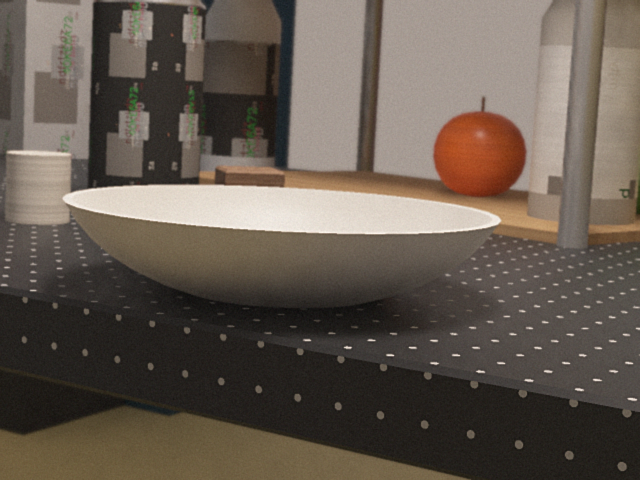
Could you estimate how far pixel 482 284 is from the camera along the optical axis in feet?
1.577

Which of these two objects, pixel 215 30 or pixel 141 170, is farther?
pixel 215 30

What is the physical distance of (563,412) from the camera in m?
0.311

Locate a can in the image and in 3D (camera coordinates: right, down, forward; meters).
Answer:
[146,93], at (-0.098, -0.083, 0.680)

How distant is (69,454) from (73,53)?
1682 millimetres

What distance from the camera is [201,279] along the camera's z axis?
1.262ft

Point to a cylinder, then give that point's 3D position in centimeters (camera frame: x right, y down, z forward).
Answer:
(37, 187), at (-14.0, -2.6, 59.5)

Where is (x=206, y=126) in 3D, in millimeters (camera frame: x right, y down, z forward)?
(-95, -95, 1000)

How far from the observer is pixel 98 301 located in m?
0.400

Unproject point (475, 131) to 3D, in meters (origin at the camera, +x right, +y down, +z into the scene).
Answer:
(0.104, -0.072, 0.801)

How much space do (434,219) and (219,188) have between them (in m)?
0.093

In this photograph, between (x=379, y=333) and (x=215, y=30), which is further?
(x=215, y=30)

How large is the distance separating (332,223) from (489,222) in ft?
0.298

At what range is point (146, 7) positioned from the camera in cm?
67.4

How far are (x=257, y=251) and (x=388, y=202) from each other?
14.3cm

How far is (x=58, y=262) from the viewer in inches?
18.85

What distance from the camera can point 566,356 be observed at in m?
0.353

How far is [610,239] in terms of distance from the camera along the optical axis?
647 mm

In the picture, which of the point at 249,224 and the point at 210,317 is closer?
the point at 210,317
